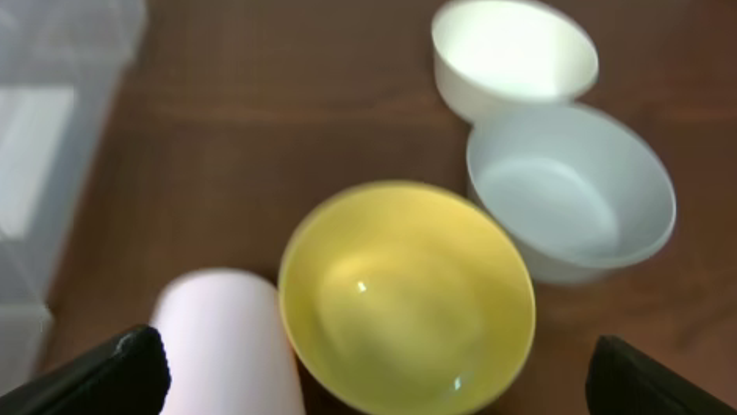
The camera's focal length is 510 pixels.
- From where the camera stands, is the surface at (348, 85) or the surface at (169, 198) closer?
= surface at (169, 198)
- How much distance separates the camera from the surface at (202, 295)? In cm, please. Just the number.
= 21.2
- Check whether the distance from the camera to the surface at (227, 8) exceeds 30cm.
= Yes
